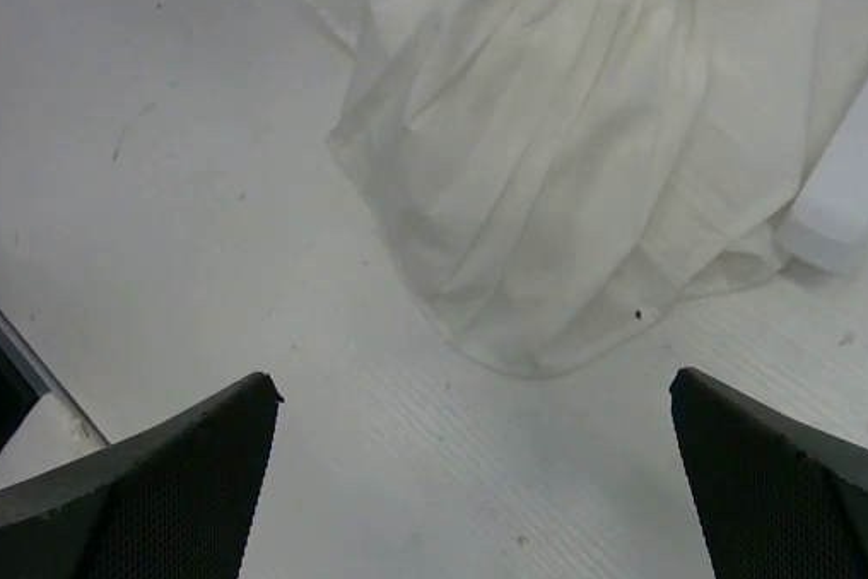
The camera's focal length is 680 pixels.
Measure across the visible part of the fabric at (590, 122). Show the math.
Physical span ≈ 22.1 cm
Endpoints: (339, 122), (805, 122)
Span in pixels = 805 − 339 = 466 px
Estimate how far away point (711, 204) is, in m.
0.299
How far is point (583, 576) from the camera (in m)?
0.283
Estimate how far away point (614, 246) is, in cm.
28.3
